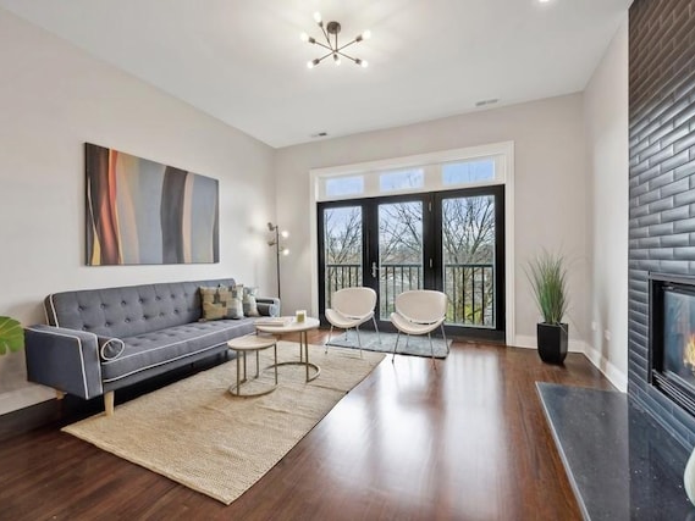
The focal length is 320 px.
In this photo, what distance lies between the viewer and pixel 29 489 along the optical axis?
1.60m

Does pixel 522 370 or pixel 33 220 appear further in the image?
pixel 522 370

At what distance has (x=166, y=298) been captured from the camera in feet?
11.3

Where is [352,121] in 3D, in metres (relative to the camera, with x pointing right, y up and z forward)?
(0.07, 1.90, 4.41)

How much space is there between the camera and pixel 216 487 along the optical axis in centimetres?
158

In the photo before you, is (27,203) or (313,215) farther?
(313,215)

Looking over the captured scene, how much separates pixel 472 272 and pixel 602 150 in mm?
1891

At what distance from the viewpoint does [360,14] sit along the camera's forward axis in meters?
2.47

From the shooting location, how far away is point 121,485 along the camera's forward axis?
1.63 metres

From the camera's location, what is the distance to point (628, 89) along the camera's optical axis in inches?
96.2

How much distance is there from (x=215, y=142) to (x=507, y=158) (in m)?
3.75

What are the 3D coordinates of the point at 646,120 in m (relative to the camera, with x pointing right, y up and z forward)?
(2.03, 0.95, 2.17)

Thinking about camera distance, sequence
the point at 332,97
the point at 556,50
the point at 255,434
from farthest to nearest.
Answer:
1. the point at 332,97
2. the point at 556,50
3. the point at 255,434

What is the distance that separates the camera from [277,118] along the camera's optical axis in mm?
4333

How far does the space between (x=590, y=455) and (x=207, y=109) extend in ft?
15.7

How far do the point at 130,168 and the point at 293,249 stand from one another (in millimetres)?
2552

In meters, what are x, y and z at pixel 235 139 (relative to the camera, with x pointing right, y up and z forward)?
(-1.61, 1.73, 4.65)

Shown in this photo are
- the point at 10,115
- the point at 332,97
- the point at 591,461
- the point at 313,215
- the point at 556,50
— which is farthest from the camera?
the point at 313,215

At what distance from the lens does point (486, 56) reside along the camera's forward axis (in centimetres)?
299

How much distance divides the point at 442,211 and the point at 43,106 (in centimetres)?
419

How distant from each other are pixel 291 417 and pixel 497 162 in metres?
3.78

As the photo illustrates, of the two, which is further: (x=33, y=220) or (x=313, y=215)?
(x=313, y=215)

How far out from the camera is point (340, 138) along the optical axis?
499 centimetres
